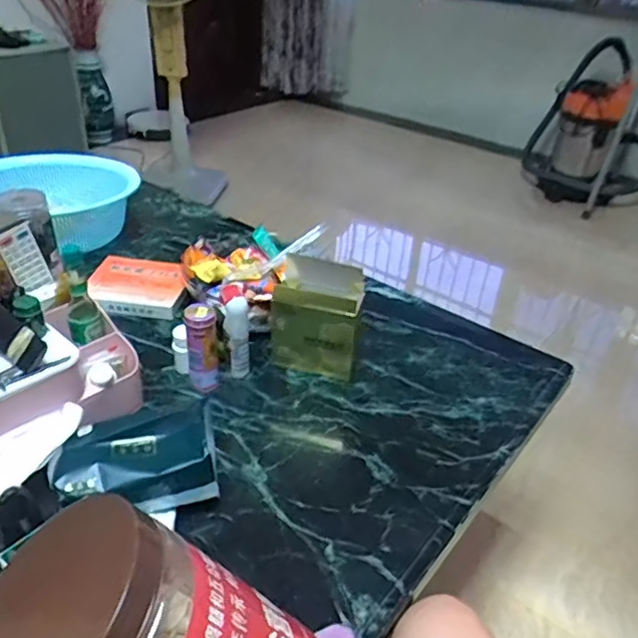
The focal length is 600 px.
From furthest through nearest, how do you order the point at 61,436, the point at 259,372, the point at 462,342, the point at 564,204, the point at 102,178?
the point at 564,204
the point at 102,178
the point at 462,342
the point at 259,372
the point at 61,436

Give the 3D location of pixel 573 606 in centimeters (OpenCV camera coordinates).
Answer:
(47.0, 53.1, 111.3)

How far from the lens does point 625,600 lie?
1.133m

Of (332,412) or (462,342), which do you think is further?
(462,342)

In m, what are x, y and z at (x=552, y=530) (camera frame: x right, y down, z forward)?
(0.475, 0.430, 1.227)

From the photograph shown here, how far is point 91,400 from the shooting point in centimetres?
70.6

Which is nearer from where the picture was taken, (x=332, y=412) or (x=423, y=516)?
(x=423, y=516)

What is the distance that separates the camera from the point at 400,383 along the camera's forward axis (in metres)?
0.838

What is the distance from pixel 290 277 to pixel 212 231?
435 millimetres

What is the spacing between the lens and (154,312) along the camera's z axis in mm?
936

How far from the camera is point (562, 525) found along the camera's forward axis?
1237 mm

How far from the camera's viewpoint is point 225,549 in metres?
0.620

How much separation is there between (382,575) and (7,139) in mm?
2569

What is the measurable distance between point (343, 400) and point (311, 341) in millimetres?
91

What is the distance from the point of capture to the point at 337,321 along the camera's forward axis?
79.8 centimetres

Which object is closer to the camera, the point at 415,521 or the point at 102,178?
the point at 415,521

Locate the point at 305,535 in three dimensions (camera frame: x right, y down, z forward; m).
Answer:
(-0.014, 0.226, 0.629)

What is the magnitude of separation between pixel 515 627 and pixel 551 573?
0.472 feet

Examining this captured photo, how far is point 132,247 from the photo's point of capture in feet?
3.890

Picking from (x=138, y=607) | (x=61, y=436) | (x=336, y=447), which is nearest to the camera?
(x=138, y=607)

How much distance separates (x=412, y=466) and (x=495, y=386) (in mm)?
203

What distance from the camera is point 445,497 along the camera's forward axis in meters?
0.683

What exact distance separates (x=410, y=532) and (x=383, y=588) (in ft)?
0.236
